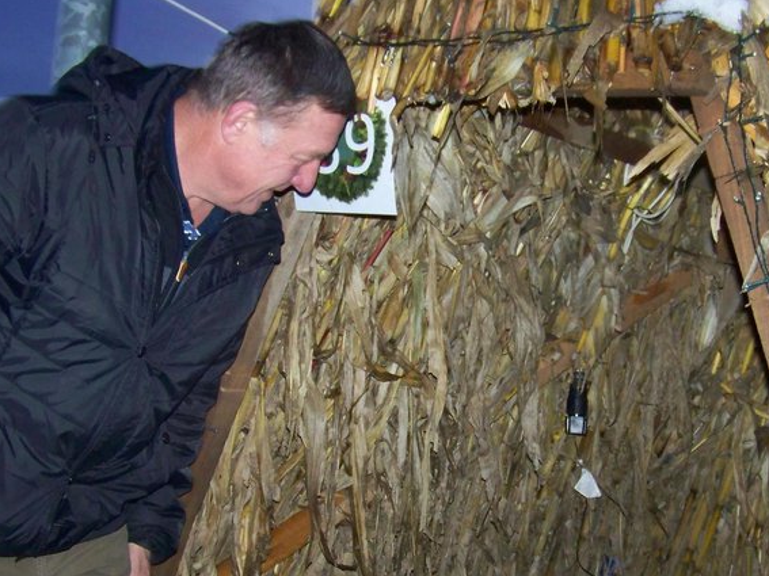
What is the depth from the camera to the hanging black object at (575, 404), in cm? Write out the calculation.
Opposite edges: (576, 371), (576, 436)
Physical size parallel to the image plane ≈ 26.7 cm
Size in the image = 436 − 371 = 65 px
Focal length ≈ 960 px
Distance = focal length × physical size / size in the image = 960 × 26.7 / 65 = 394.3 cm
